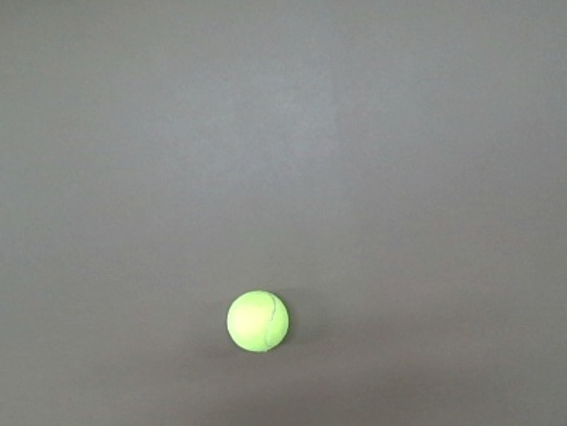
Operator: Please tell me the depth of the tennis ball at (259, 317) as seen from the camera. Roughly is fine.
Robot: 57 cm
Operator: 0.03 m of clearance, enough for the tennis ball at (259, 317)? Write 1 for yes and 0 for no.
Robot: 0
